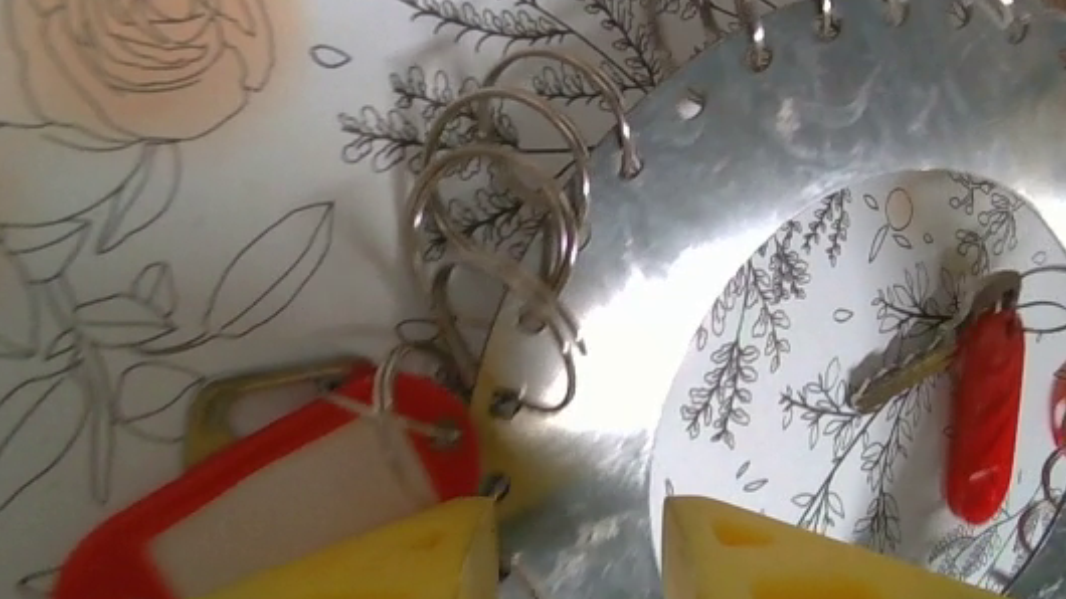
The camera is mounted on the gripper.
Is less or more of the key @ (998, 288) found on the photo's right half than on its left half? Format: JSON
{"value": "more"}
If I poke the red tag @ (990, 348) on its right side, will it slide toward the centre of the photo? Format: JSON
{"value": "yes"}
